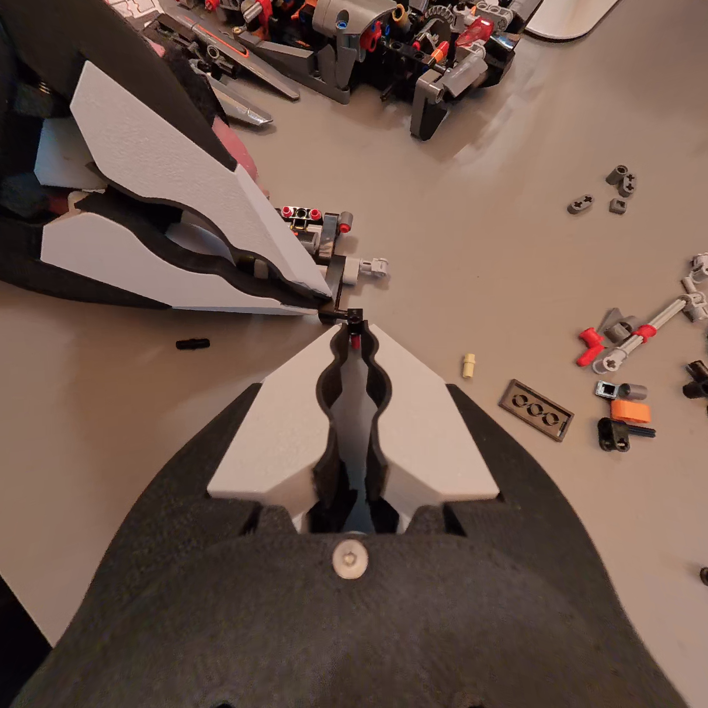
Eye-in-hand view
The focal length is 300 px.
Query: Depth to point 3,672, please. Answer in cm.
Result: 13.6 centimetres.
Query: camera to point 479,410 distance pls
Answer in cm.
Result: 8.4 centimetres.
Query: How much more distant than point 579,699 is point 544,421? Answer in cm.
Result: 10.9 centimetres.
Query: Let me know the depth of point 371,382. Answer in cm.
Result: 10.8 centimetres.
